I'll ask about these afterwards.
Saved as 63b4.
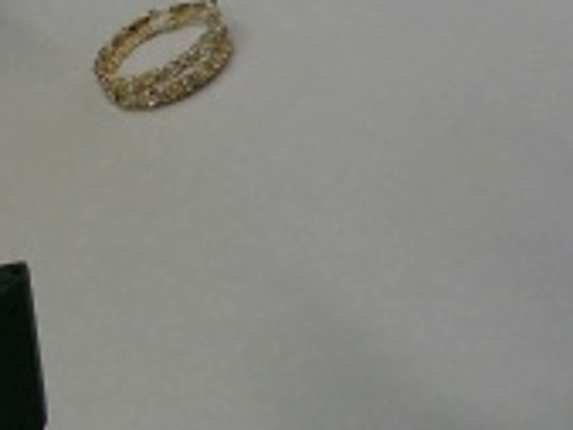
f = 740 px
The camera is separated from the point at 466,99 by 7.5 inches.
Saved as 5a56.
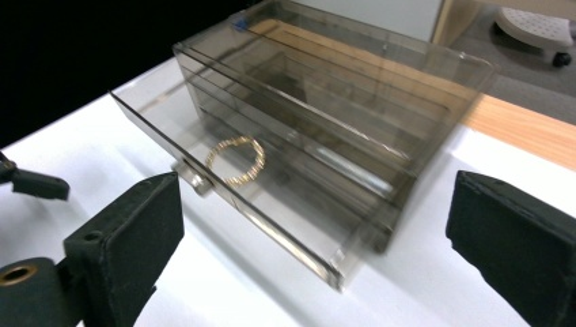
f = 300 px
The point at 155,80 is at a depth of 10.5 inches.
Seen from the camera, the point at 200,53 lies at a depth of 10.0 inches.
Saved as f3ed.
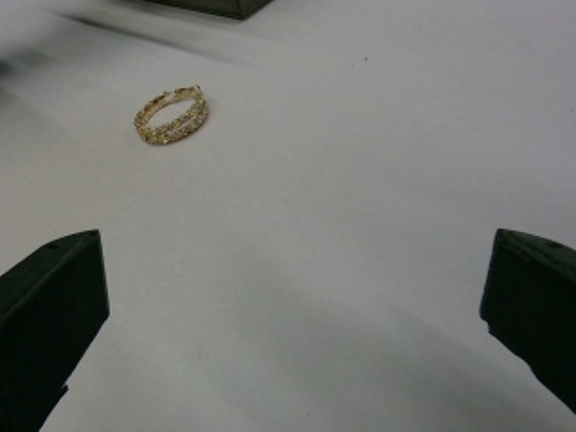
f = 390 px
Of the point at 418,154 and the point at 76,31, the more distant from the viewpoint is the point at 76,31.
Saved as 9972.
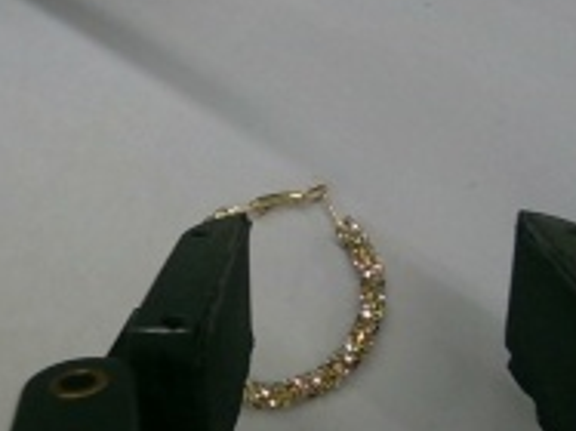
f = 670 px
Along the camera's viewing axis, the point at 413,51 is 6.1 inches out.
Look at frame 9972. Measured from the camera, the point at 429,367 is 4.7 inches away.
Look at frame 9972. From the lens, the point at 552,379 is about 3.3 inches away.
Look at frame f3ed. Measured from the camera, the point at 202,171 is 7.6 inches away.
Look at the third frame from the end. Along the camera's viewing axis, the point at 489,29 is 63.1 inches out.
